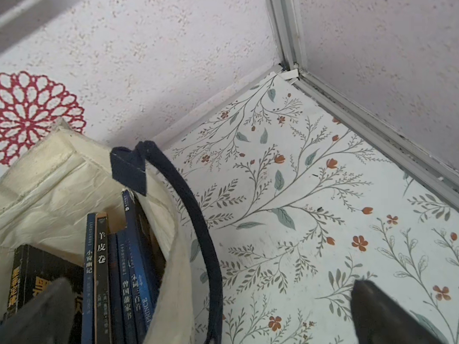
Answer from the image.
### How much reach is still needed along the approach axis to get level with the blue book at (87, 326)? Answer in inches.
4in ahead.

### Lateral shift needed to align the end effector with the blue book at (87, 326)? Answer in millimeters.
From here, 111mm left.

